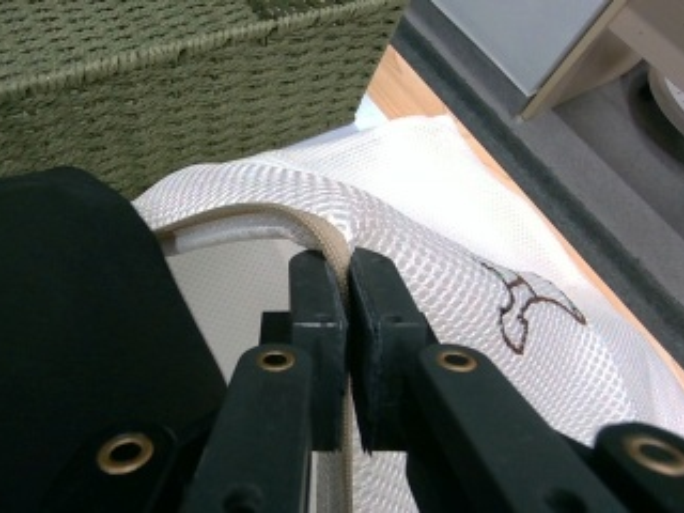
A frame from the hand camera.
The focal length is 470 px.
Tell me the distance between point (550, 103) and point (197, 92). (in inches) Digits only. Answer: 58.0
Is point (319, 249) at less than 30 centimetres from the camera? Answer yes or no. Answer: Yes.
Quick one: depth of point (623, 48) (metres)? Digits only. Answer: 1.461
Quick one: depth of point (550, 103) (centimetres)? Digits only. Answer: 149.2
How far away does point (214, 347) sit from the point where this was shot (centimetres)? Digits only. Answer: 27.6
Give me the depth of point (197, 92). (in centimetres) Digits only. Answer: 26.4
